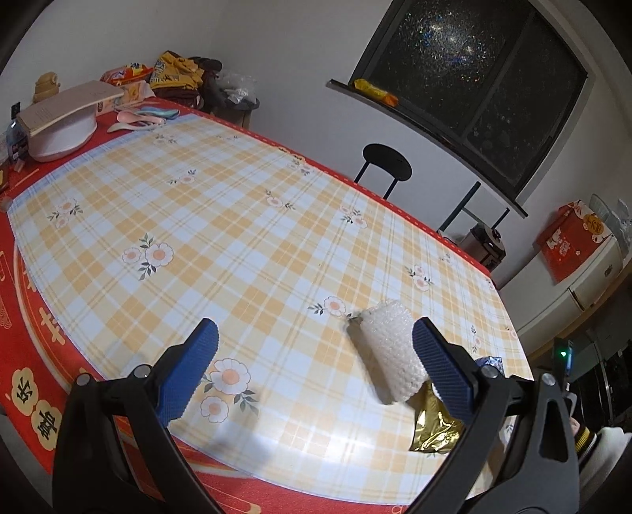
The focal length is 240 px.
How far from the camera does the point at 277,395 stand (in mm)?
211

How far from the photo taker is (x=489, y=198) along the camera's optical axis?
1275 millimetres

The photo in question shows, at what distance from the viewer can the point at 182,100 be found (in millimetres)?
700

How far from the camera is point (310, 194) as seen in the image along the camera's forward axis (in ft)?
1.609

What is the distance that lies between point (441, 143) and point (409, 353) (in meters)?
1.311

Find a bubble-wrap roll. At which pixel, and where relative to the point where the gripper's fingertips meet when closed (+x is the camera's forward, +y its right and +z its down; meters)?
(389, 352), offset (0.122, 0.084, 0.078)

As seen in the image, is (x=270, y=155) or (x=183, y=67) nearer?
(x=270, y=155)

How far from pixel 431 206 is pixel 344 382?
143.5 centimetres

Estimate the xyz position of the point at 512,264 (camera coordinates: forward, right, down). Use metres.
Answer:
(1.533, 1.625, 0.092)

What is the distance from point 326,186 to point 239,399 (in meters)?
0.467

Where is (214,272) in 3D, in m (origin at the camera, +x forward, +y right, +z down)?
(0.280, -0.125, 0.023)

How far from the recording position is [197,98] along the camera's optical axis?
2.565 feet

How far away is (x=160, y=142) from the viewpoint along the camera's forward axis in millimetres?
421

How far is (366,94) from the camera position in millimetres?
1053

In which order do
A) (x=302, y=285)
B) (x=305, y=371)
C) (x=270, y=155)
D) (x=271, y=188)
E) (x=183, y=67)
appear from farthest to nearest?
1. (x=183, y=67)
2. (x=270, y=155)
3. (x=271, y=188)
4. (x=302, y=285)
5. (x=305, y=371)

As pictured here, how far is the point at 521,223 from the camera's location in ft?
4.289

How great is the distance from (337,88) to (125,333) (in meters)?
1.328

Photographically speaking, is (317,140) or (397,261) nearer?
(397,261)
